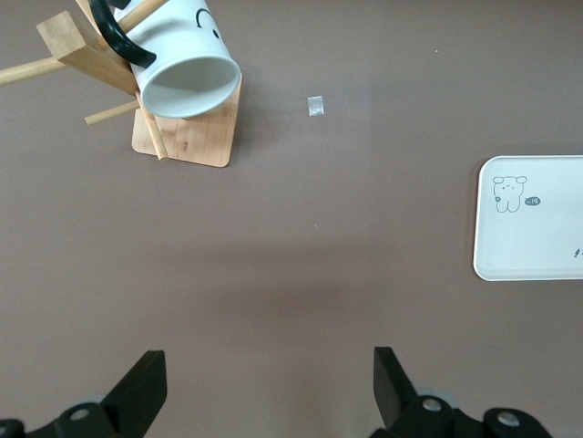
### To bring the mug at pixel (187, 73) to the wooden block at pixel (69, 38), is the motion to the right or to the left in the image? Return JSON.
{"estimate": "left"}

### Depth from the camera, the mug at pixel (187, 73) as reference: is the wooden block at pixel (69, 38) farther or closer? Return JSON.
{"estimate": "closer"}

